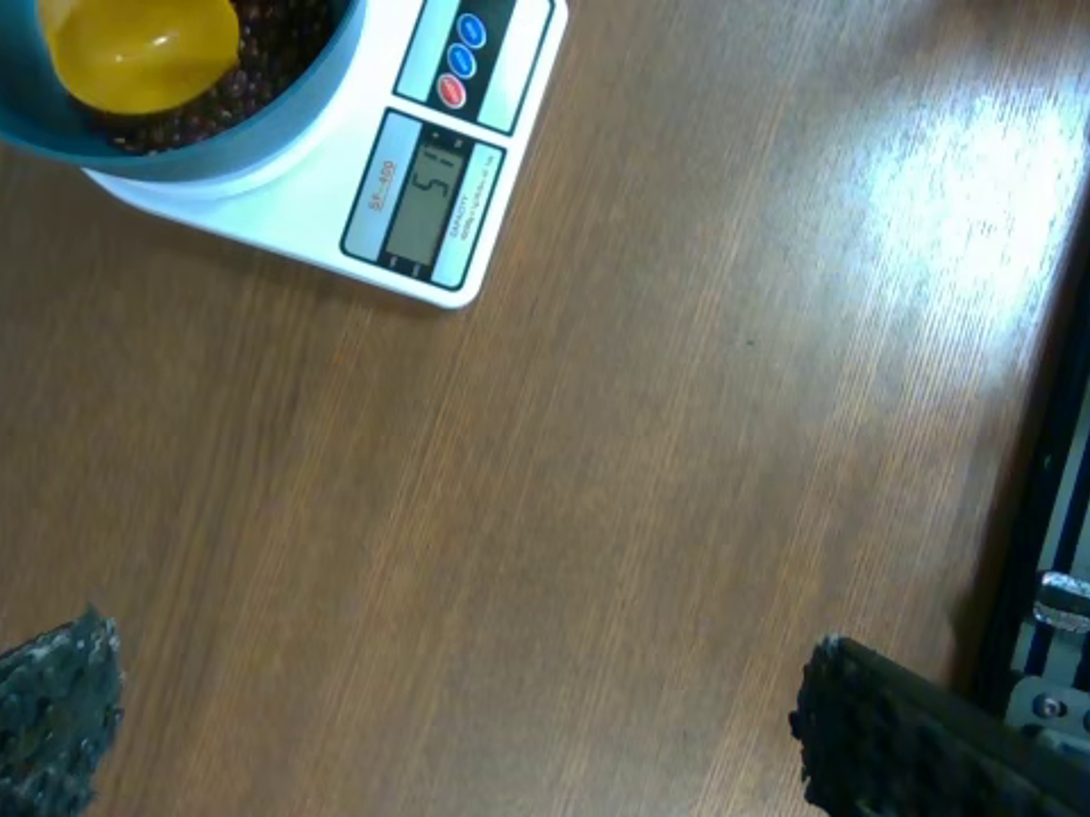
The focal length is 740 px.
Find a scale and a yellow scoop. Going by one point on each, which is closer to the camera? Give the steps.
Scale: at (375, 200), depth ≈ 32.0 cm
Yellow scoop: at (144, 53), depth ≈ 27.9 cm
Depths: 27.9 < 32.0
Closer to the camera: yellow scoop
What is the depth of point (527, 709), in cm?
32.3
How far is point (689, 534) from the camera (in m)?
0.327
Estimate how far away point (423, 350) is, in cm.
33.5
